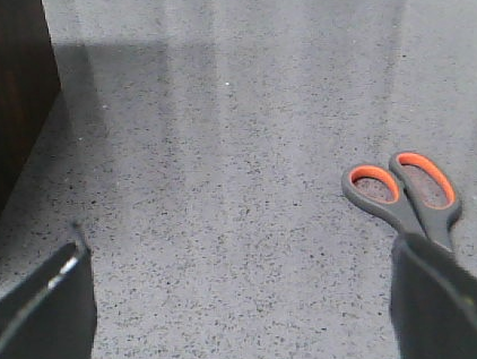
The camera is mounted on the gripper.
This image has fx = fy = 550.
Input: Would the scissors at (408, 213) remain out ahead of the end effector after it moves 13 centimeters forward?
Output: yes
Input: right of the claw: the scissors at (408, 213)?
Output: yes
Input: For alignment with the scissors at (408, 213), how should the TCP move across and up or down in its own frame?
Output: right: 11.5 centimeters / down: 11.7 centimeters
